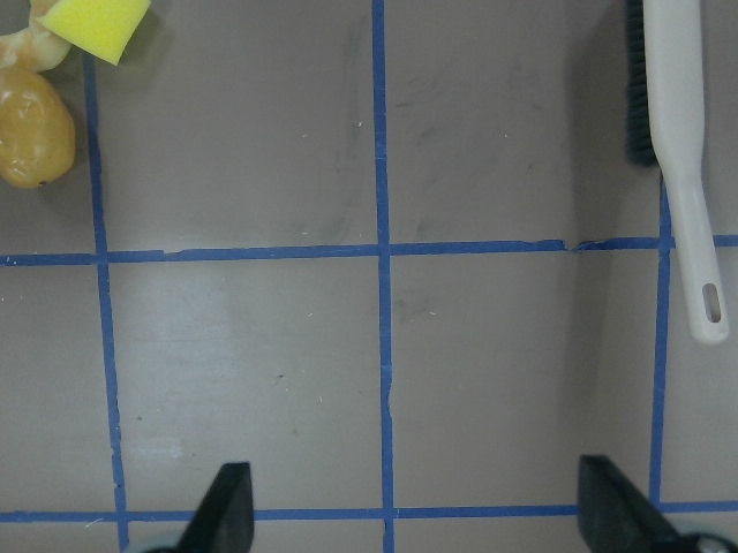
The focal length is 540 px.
If I want the jaws centered on the smooth cream-white plastic handle @ [672, 22] vertically in the wrist view, how far up or down do I go? In millimetres, please.
=> up 219
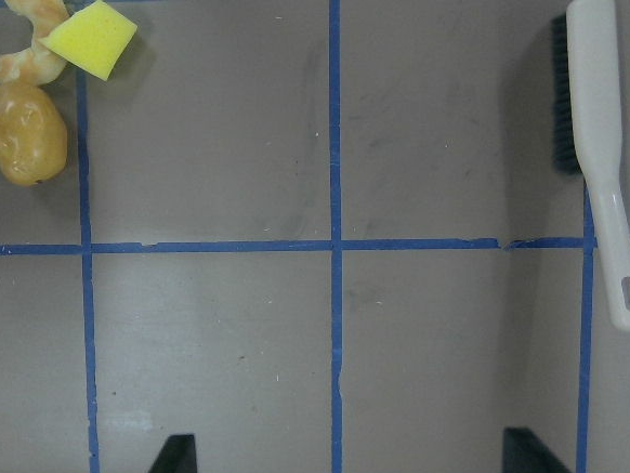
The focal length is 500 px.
If I want the jaws centered on the handle @ [622, 284] vertically in the wrist view, how far up or down do I go? In millimetres, please.
=> up 14
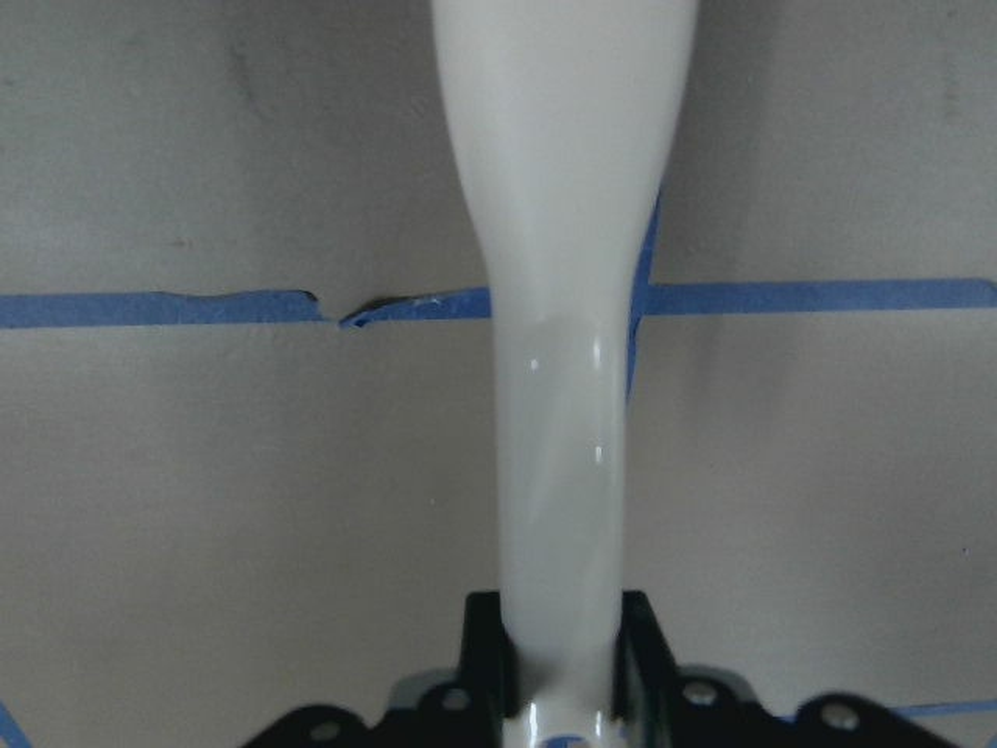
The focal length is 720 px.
If I want the jaws centered on the smooth cream-white plastic handle vertically in the wrist view, how far up or down do I go? In millimetres, please.
=> up 106
